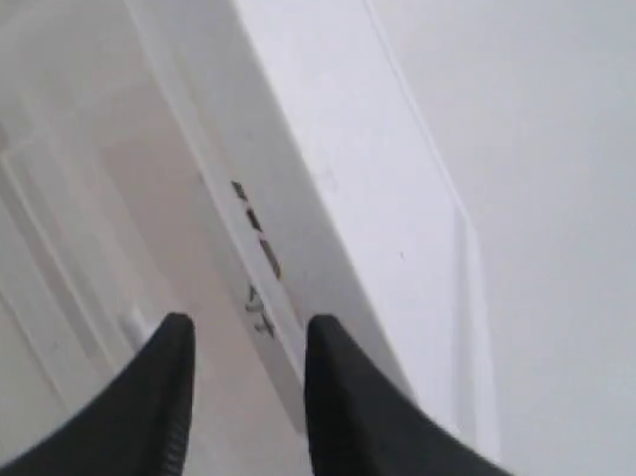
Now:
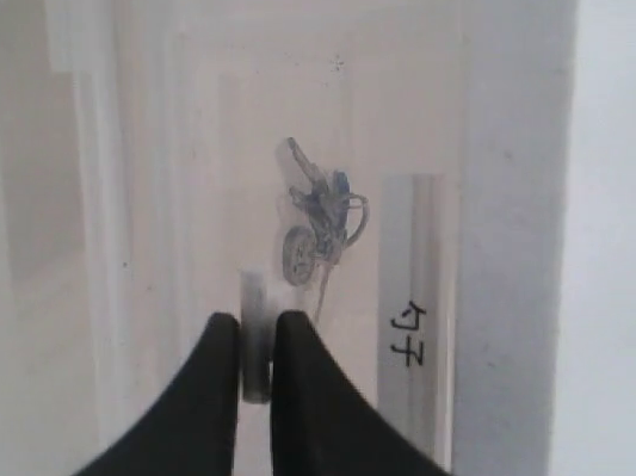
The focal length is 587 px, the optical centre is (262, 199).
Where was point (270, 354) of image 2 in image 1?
on the gripper
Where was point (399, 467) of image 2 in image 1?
on the gripper
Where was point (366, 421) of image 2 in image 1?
on the gripper
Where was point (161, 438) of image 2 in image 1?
on the gripper
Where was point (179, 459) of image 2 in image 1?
on the gripper
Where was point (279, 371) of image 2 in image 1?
on the gripper
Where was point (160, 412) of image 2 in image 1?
on the gripper
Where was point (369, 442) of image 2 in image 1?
on the gripper
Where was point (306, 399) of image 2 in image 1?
on the gripper
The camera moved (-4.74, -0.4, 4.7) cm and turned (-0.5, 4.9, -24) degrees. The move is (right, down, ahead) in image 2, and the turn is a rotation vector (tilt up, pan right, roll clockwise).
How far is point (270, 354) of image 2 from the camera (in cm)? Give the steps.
Match in image 1: it moves with the camera, so can't triangulate
Estimated depth ≈ 9.8 cm
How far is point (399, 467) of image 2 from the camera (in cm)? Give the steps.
Match in image 1: it moves with the camera, so can't triangulate
Estimated depth ≈ 6.8 cm
